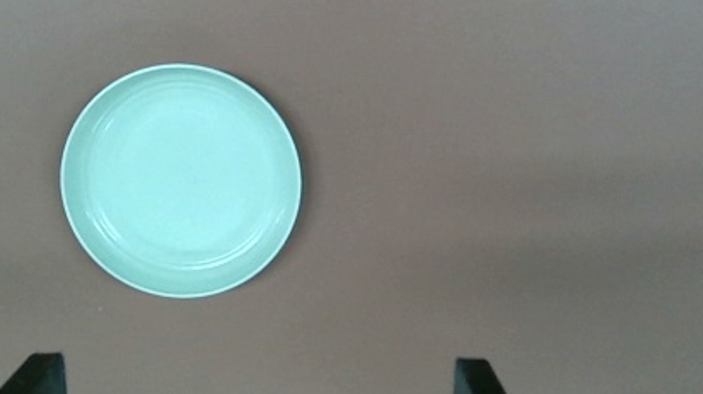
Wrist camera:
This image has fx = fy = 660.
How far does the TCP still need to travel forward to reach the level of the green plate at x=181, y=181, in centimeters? Estimated 40.2 cm.
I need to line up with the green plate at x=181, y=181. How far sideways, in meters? Maybe 0.095 m left.
